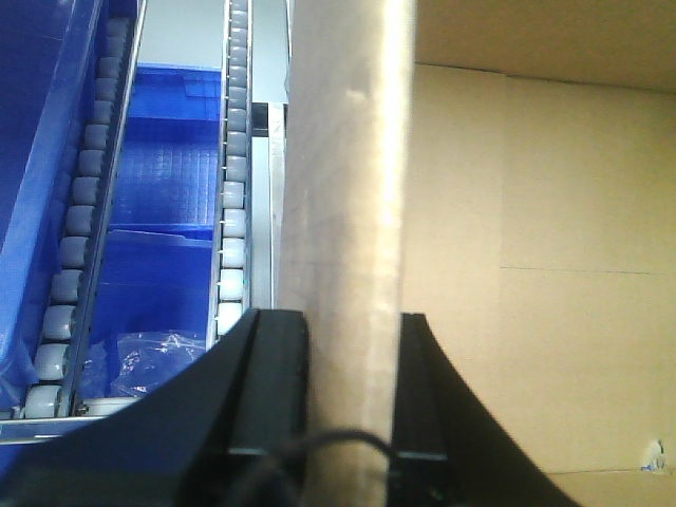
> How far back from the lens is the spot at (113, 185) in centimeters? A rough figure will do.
58
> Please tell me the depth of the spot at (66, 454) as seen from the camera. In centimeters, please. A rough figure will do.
6
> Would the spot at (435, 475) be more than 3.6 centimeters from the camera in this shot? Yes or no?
Yes.
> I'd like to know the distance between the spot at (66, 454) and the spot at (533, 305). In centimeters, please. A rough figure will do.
33
